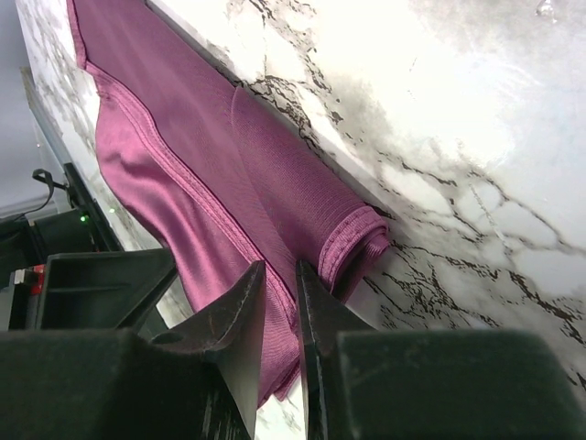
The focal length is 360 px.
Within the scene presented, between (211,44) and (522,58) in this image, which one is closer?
(522,58)

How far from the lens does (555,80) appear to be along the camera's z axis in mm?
72

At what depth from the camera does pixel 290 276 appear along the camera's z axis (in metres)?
0.16

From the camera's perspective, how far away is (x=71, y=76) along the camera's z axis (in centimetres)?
34.9

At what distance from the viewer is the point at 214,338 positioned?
74 mm

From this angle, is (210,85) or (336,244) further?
(210,85)

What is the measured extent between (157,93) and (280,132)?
0.308ft

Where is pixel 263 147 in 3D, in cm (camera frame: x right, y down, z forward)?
(-1.2, -2.8, 13.7)

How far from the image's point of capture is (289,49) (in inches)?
4.85

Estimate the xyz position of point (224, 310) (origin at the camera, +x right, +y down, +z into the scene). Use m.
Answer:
(-0.018, 0.023, 0.094)

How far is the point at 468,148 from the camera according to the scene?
0.09 metres

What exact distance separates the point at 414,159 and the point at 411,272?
0.04m

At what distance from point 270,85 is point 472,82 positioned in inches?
2.98

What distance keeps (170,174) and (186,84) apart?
5.8 cm

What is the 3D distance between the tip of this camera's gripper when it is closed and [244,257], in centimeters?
3.5

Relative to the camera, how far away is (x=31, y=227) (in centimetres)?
41.4

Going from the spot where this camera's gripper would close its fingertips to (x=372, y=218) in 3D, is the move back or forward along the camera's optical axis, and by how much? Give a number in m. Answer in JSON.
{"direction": "back", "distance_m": 0.036}

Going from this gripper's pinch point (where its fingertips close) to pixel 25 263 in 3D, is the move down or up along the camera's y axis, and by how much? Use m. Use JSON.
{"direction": "down", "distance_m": 0.027}

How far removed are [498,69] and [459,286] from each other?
5.8 cm

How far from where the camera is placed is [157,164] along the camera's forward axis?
0.731 ft

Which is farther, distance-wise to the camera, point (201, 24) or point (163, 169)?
point (163, 169)

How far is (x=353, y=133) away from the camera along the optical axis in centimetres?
11.4

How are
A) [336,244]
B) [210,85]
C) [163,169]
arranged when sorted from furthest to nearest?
[163,169], [210,85], [336,244]

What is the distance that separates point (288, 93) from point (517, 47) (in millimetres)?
75

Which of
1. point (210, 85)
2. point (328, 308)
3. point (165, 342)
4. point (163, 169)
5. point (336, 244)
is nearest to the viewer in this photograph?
point (165, 342)

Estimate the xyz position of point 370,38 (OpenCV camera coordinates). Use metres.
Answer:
(0.021, -0.051, 0.099)

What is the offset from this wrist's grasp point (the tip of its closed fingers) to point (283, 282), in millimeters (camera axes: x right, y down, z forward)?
(1, 8, 13)
